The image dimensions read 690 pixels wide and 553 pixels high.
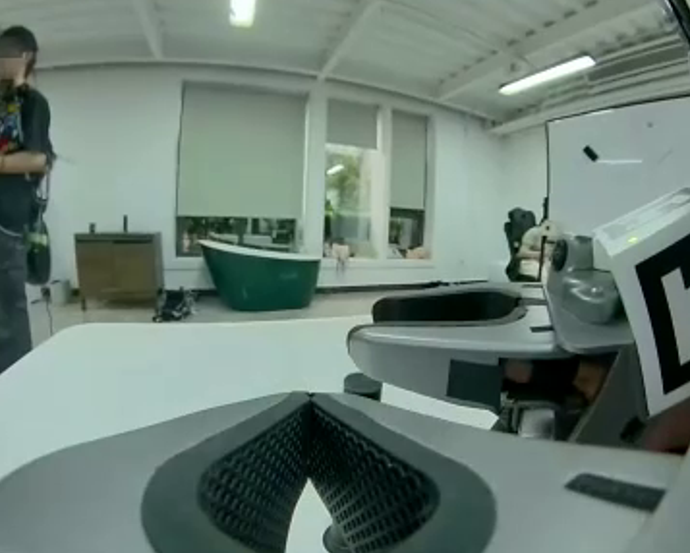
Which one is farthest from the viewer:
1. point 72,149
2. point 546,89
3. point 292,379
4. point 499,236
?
point 499,236

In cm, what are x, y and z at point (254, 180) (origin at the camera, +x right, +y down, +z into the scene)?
(-111.5, -118.9, 339.0)

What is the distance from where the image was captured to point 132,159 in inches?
105.51

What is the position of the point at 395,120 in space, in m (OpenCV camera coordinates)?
(0.775, -2.245, 3.931)

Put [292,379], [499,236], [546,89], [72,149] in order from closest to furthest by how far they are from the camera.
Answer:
[292,379]
[72,149]
[546,89]
[499,236]

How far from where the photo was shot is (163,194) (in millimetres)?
2930

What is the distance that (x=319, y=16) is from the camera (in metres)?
2.25

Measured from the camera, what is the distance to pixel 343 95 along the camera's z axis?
3532 mm

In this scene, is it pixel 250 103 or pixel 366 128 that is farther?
pixel 366 128

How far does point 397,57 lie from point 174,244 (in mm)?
3546

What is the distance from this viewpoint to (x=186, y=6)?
181.7 cm

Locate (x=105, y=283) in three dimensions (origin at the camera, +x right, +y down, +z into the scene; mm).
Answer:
(-2278, 106, 2271)

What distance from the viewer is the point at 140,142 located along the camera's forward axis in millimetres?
2673

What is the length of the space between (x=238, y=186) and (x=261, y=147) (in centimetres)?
57.4

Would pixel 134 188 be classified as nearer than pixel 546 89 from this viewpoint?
Yes

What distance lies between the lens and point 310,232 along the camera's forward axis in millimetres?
3738

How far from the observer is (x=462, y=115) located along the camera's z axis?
4.24m

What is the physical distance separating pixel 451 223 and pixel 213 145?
3.60 m

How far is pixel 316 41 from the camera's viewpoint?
105.90 inches

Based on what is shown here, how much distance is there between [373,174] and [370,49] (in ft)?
5.43

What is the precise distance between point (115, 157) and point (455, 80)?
442.0 centimetres

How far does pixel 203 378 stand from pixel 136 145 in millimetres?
3427
